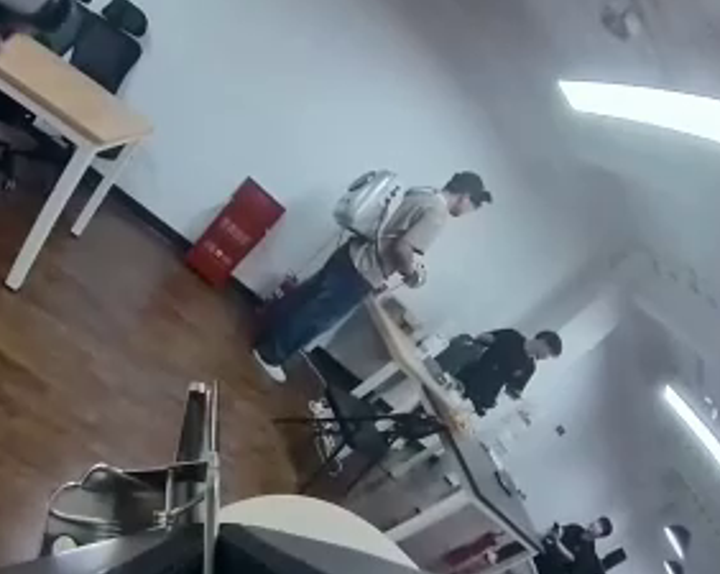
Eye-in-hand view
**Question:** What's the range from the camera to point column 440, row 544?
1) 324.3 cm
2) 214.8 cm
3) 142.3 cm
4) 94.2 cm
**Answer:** 2

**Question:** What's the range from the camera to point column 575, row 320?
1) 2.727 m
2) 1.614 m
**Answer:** 1

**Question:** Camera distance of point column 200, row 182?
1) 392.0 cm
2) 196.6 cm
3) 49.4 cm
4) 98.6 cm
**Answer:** 2

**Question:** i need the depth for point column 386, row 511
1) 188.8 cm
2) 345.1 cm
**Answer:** 1

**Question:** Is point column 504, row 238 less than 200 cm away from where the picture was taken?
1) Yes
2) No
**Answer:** 2

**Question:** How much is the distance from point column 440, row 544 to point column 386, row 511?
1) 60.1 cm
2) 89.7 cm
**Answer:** 1

